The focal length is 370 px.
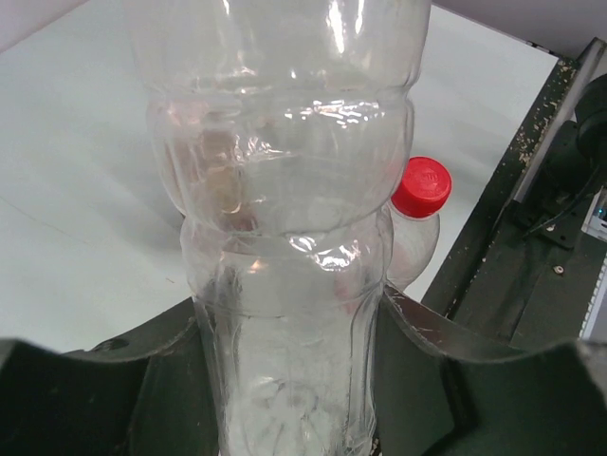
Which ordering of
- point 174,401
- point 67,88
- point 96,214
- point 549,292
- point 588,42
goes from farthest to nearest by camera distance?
point 588,42
point 67,88
point 96,214
point 549,292
point 174,401

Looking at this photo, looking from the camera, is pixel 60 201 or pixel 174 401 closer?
pixel 174 401

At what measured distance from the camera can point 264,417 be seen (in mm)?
83

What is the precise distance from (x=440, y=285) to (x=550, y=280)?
0.12 meters

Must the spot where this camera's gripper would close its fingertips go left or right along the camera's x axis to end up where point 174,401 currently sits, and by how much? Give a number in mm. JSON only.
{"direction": "left", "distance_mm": 26}

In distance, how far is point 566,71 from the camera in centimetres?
58.9

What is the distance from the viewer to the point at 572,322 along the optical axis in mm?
390

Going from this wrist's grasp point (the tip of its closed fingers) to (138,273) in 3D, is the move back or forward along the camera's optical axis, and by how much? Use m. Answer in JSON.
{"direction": "forward", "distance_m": 0.259}

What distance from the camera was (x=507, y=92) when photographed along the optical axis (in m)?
0.55

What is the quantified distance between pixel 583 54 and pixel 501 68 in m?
0.17

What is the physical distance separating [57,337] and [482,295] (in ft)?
1.47

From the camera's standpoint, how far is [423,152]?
494 millimetres

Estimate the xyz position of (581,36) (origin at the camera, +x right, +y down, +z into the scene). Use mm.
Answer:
(461, -325, 616)

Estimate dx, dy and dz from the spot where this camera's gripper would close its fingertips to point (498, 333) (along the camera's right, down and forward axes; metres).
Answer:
(0.202, 0.090, 0.235)

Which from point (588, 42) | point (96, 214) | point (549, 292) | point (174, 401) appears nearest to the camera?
point (174, 401)

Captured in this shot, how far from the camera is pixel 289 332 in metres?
0.08

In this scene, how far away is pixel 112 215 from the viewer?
0.44 m

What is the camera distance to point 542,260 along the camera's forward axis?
0.42 metres

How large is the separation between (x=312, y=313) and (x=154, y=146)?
1.555ft

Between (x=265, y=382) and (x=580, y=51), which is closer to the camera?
(x=265, y=382)

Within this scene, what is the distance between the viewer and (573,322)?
390mm

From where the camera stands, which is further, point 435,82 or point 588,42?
point 588,42

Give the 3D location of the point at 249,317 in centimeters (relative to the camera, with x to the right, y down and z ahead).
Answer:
(-1.2, 1.8, 7.9)

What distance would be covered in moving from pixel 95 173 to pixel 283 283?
47.5 centimetres

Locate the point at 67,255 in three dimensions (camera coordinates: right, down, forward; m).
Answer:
(-0.271, 0.027, 0.416)

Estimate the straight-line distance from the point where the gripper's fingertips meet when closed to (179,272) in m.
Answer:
0.30

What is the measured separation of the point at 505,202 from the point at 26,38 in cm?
75.0
